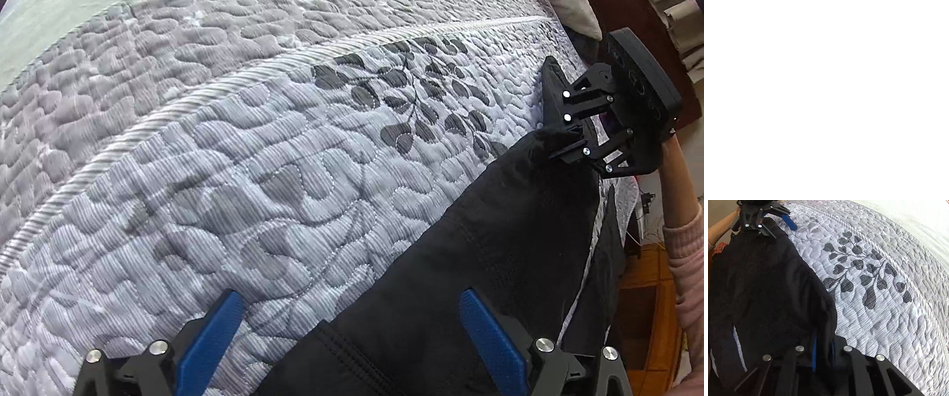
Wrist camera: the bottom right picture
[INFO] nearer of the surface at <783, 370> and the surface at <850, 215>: The surface at <783, 370>.
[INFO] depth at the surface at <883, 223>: 0.196 m.
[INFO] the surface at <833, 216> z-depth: 0.221 m.
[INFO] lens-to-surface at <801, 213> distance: 0.255 m.
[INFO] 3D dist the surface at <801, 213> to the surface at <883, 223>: 0.246 m.
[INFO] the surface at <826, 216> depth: 0.225 m.
